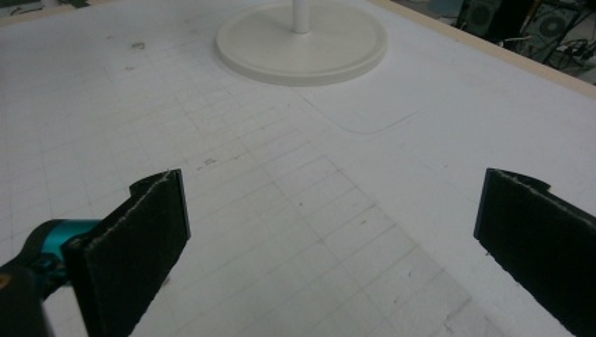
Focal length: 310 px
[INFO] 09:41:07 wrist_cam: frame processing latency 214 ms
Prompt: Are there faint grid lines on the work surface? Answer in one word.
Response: Yes

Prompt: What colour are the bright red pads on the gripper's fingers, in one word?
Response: Black

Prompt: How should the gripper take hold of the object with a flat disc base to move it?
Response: Close the fingers gently around its upright pole and lift it straight up so it doesn't tip.

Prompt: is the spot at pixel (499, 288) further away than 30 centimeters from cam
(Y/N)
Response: N

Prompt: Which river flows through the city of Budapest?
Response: The Danube flows through Budapest.

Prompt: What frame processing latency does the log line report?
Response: 214 ms

